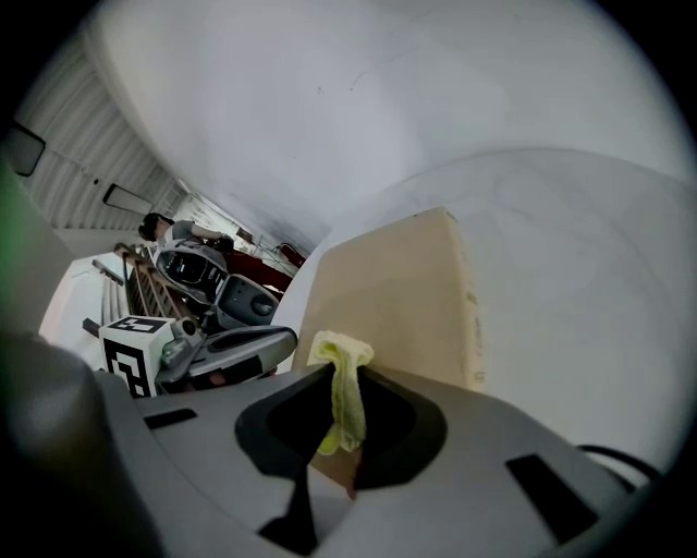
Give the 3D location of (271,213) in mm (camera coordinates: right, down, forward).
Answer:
(-526, -474, 1025)

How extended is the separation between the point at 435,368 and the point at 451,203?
0.634 ft

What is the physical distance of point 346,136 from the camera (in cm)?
28.6

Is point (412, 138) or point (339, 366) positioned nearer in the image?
point (339, 366)

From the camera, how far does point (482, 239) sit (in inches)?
5.26

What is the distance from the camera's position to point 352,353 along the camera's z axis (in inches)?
4.01

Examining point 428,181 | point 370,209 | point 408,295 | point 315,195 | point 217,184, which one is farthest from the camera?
point 217,184

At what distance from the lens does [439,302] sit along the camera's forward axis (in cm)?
9.9

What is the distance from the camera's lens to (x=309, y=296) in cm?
18.9

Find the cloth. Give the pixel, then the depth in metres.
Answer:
(344,384), 0.095 metres

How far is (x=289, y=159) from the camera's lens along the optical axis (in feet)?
1.445

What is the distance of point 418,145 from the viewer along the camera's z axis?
0.233m

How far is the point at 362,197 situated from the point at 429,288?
1.443 ft

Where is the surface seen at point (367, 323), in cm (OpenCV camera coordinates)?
(1.5, 3.2, 12.6)

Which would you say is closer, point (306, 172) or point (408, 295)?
point (408, 295)

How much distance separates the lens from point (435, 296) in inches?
4.02

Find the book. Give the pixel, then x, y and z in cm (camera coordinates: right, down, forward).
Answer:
[403,283], at (4.2, 0.2, 12.2)

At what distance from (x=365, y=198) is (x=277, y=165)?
1.160 ft

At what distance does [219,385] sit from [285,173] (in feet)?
2.153
